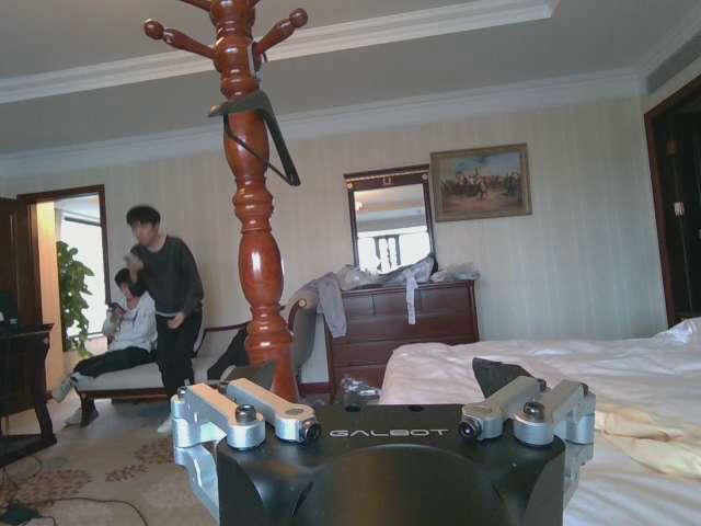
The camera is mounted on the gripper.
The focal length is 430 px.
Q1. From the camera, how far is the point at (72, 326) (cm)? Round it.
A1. I'd estimate 517 cm.

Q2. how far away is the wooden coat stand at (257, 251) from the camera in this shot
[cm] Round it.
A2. The camera is 77 cm from the wooden coat stand at (257, 251).

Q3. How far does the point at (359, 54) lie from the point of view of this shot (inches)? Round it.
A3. Depth: 118 in.

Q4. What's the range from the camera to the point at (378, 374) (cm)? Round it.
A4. 329 cm, roughly.

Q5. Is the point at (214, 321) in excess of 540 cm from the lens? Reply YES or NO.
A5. NO.

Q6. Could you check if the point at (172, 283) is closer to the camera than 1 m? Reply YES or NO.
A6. NO.

